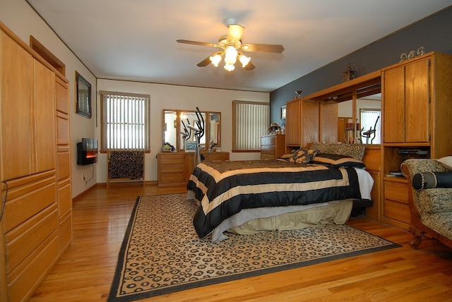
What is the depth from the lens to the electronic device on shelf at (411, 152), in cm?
279.3
